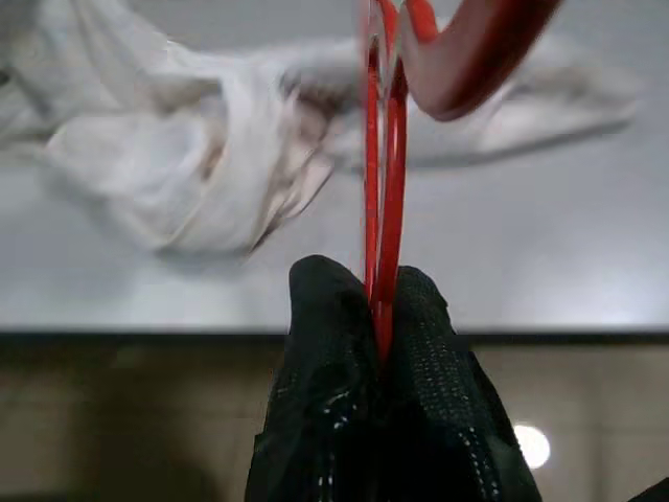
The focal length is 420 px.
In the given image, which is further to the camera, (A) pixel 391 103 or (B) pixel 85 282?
(B) pixel 85 282

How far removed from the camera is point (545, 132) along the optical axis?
275mm

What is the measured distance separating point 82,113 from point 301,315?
0.31 m

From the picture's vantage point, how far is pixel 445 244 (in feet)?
0.75

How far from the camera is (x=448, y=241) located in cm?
23.0

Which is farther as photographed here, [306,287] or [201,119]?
[201,119]

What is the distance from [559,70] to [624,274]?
15.4 cm

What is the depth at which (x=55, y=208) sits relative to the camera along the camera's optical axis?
284 millimetres

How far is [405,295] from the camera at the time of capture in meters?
0.08

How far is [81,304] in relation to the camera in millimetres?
226

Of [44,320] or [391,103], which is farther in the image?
[44,320]

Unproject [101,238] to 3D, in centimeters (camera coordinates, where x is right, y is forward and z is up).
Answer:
(-14.3, 25.8, 0.7)

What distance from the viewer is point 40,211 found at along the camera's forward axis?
0.28m

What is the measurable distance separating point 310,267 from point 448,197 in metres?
0.19

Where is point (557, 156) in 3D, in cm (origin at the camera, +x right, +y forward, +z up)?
(14.4, 27.3, 6.1)

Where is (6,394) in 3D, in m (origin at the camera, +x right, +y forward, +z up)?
(-0.777, 0.999, -0.341)

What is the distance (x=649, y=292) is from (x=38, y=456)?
3.677 ft

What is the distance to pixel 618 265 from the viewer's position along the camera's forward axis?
8.37 inches

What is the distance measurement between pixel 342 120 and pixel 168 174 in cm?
12.0

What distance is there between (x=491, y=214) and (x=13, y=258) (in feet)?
0.95

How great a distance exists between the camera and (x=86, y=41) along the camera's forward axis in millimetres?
283
